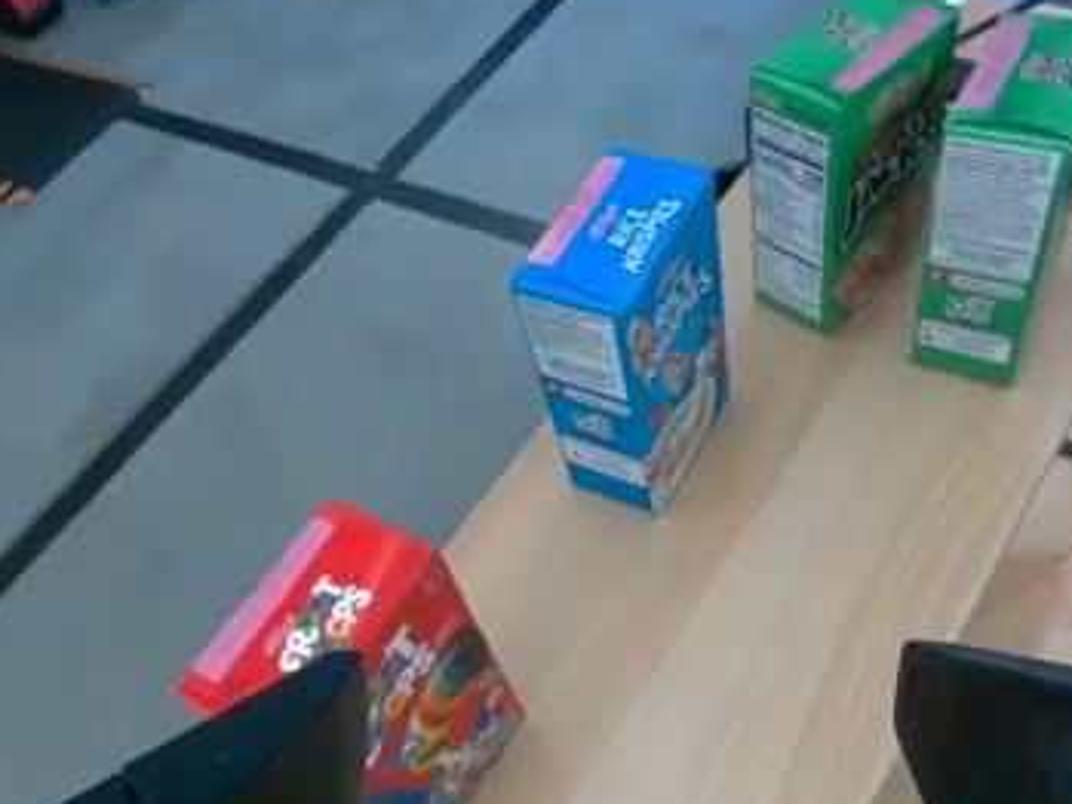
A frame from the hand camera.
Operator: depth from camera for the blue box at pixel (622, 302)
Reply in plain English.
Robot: The blue box at pixel (622, 302) appears at a camera distance of 31.9 cm.
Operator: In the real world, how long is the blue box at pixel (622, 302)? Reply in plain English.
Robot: The actual length of the blue box at pixel (622, 302) is close to 13.5 cm.
